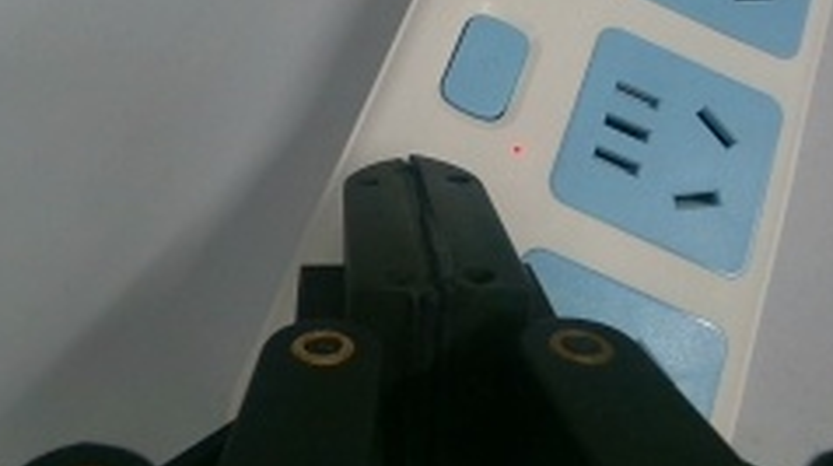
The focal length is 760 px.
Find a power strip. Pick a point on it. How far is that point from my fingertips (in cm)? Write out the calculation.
Where the fingertips would meet: pixel (401, 226), depth: about 11.4 cm
Power strip: pixel (607, 54), depth: about 13.1 cm
Forward = object depth - fingertip depth = 13.1 - 11.4 = 1.7 cm
Right of the fingertips: about 3.7 cm
Down from the fingertips: about -2.8 cm
Distance = sqrt(forward^2 + right^2 + down^2) = sqrt(1.7^2 + 3.7^2 + (-2.8)^2) = 4.9 cm
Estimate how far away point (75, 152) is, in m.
0.14
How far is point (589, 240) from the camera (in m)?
0.12
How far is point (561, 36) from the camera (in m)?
0.13
